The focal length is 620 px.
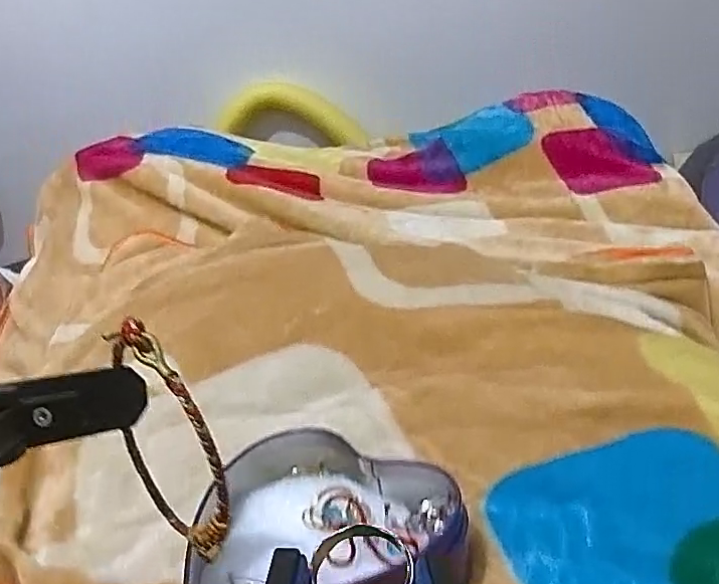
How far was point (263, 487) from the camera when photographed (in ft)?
0.793

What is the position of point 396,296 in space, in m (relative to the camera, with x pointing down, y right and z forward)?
(0.002, 0.021, 0.358)

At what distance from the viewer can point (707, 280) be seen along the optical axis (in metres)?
0.421

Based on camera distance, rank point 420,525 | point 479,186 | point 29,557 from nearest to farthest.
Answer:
point 420,525 → point 29,557 → point 479,186

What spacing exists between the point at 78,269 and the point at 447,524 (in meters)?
0.550

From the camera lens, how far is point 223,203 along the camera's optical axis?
64.0cm

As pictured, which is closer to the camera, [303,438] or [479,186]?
[303,438]

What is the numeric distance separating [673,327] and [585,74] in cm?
113.2

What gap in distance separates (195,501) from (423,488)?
11.9cm

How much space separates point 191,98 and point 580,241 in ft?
3.876

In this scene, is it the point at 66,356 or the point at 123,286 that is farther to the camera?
the point at 123,286

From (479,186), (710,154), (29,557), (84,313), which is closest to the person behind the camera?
(29,557)

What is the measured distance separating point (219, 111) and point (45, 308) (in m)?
0.973

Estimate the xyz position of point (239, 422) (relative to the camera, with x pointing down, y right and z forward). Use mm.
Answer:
(66, -62, 311)

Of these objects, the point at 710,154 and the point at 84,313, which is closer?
the point at 84,313

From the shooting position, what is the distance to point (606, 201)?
586 millimetres

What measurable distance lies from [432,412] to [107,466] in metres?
0.171

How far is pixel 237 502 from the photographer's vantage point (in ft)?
0.761

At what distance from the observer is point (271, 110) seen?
1422 millimetres

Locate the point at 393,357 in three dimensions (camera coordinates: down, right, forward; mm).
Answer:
(34, 18, 323)

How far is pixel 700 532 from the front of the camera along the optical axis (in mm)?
188

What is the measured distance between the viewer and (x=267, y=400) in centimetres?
31.9

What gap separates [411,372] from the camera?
311 millimetres
